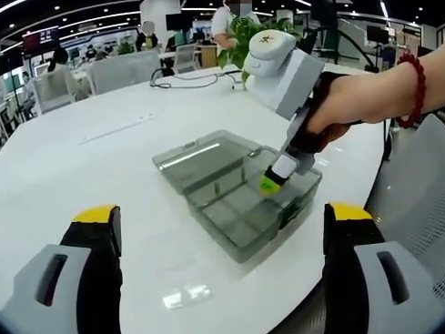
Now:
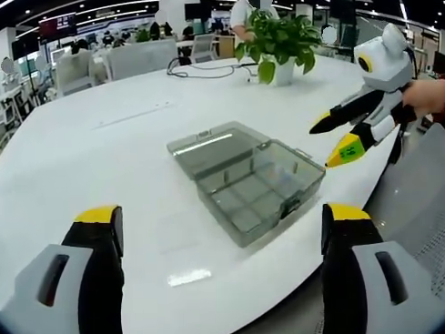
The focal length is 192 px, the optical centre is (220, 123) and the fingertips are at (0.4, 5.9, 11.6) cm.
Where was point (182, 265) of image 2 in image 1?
[179, 285]
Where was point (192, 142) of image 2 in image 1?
[178, 154]
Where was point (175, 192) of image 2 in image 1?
[164, 208]
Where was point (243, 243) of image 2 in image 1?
[241, 259]
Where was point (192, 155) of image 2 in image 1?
[180, 168]
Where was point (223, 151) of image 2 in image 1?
[212, 162]
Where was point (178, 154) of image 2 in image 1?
[165, 167]
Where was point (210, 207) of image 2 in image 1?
[202, 222]
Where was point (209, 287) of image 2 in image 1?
[209, 306]
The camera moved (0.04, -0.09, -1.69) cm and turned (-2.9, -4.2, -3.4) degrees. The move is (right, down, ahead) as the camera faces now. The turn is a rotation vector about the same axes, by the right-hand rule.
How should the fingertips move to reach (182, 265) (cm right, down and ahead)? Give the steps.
Same point in image 1: (179, 285)
Lens distortion: too large to triangulate
Estimated depth ≈ 17.9 cm
Right of the camera ≈ -4.5 cm
Down from the camera ≈ 16.9 cm
From the fingertips = (right, down, depth) − fingertips = (-4.5, 16.9, 17.9) − (0.4, 5.9, 11.6) = (-4.9, 11.0, 6.3) cm
Is that point where the fingertips would close? no
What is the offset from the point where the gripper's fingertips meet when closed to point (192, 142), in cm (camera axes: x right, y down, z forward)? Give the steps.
Same point in image 1: (178, 154)
Lens distortion: small
With the camera's turn undone = (178, 154) rotated by (2.9, 4.2, 3.4) degrees = (191, 142)
Parallax in x = 191 − 192 = -1 px, too small to triangulate
Estimated depth ≈ 36.7 cm
Right of the camera = (x − centre x) × depth / focal length = (192 − 220) × 36.7 / 192 = -5.4 cm
Down from the camera = (y − centre y) × depth / focal length = (142 − 123) × 36.7 / 192 = 3.6 cm
From the fingertips = (right, down, depth) − fingertips = (-5.4, 3.6, 36.7) − (0.4, 5.9, 11.6) = (-5.8, -2.3, 25.1) cm
Is that point where the fingertips would close? no
